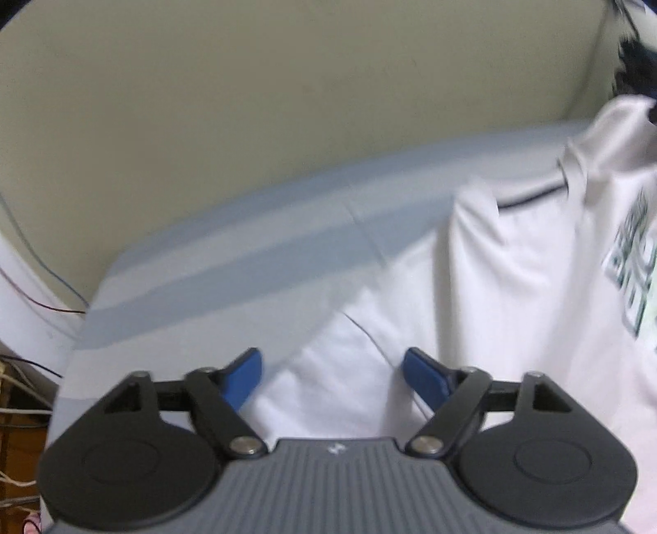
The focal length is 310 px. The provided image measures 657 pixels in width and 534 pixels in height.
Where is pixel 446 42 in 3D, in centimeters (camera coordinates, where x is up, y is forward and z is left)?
(26.4, 24.8, -12.5)

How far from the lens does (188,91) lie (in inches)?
10.00

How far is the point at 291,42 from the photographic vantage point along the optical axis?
237mm

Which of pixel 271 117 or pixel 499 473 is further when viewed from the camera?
pixel 271 117

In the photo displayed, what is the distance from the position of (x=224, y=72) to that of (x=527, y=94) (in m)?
0.386

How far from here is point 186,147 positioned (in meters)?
0.302

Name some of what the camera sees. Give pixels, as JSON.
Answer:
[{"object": "blue-grey striped sheet", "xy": [246, 246]}, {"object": "small white T-shirt", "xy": [513, 287]}]

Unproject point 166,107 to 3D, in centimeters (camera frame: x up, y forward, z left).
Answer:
(18.8, 25.9, 18.6)

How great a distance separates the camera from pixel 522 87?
0.958 ft

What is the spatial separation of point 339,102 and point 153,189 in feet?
0.826

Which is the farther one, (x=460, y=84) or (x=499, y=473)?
(x=460, y=84)

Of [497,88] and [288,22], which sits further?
[497,88]

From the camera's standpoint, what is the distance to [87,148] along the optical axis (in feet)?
0.843

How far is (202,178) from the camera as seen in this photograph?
0.336 metres

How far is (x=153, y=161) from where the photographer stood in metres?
0.302

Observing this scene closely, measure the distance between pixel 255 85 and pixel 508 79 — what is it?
31.4 centimetres

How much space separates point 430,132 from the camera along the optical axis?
1.109 feet

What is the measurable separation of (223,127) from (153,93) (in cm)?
9.6
